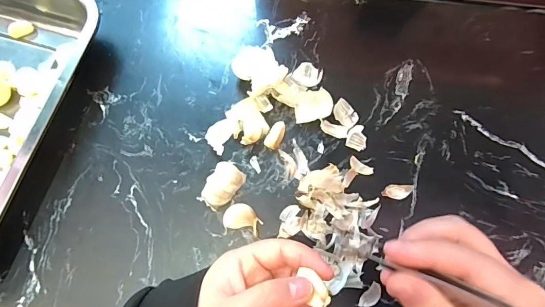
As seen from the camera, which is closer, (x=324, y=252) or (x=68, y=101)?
(x=324, y=252)

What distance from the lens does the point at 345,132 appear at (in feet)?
1.220

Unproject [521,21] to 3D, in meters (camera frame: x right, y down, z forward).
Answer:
(0.271, -0.143, 0.398)

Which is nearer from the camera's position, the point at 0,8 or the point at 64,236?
the point at 64,236

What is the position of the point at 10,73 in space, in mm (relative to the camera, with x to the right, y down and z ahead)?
(-267, -82, 380)

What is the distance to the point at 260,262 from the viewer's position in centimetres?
26.0

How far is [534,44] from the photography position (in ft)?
1.290

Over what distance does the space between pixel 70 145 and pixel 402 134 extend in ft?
1.093

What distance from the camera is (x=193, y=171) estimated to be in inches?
14.56

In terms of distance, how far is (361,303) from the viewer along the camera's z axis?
332 millimetres

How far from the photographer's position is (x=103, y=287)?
0.338m

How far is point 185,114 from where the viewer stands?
15.20 inches

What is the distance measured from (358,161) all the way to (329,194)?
0.047 metres

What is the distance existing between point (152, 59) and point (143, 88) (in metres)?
0.034

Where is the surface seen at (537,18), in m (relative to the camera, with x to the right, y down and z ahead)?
(0.288, -0.146, 0.397)

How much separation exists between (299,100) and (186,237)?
0.173 m

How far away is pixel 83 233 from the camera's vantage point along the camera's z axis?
0.352 metres

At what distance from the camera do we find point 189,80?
0.394 metres

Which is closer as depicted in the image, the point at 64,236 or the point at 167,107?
the point at 64,236

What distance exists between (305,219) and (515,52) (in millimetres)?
286

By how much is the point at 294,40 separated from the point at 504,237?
0.282 m
